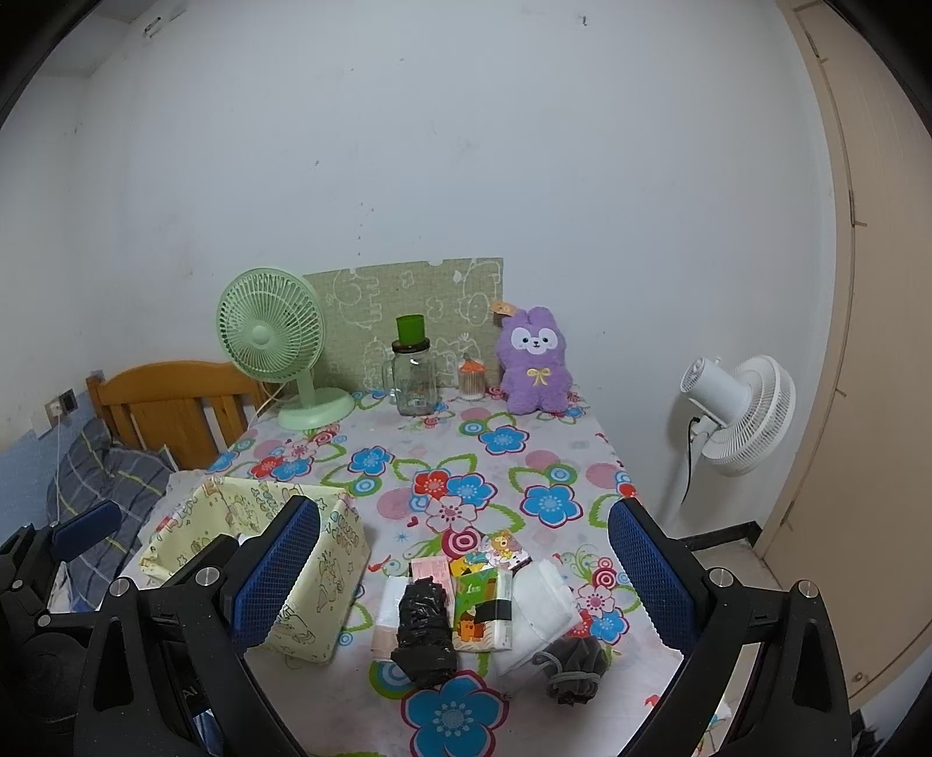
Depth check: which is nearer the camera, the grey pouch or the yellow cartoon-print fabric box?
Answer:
The grey pouch.
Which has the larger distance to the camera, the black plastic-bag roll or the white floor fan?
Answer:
The white floor fan.
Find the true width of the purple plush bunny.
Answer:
~13.5cm.
